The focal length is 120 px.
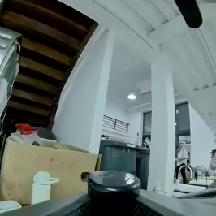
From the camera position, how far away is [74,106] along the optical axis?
1588mm

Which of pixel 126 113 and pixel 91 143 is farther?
pixel 126 113

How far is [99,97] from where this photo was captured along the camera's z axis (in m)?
1.145

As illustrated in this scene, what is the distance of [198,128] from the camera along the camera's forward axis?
488.5 centimetres

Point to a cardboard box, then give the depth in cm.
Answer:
[49, 169], 54.2 cm

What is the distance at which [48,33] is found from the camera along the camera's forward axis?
4.920 feet

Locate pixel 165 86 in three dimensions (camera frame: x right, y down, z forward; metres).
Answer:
(0.788, -0.313, 1.604)

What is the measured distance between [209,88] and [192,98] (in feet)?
1.617

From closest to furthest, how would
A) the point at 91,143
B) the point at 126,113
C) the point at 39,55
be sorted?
the point at 91,143, the point at 39,55, the point at 126,113

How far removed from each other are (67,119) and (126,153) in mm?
988

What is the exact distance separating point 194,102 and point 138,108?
3.091 metres

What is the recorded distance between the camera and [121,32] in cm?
152.5

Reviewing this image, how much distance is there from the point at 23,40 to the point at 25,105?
1171mm

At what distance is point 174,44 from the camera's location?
1.827 metres

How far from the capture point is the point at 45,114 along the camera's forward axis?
231.7 centimetres

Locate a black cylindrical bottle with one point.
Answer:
(111, 188)

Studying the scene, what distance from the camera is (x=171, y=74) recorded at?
1.831 m

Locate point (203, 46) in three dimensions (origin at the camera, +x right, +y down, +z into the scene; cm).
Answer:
(154.6, -108.3, 167.6)

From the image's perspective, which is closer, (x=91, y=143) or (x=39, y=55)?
(x=91, y=143)
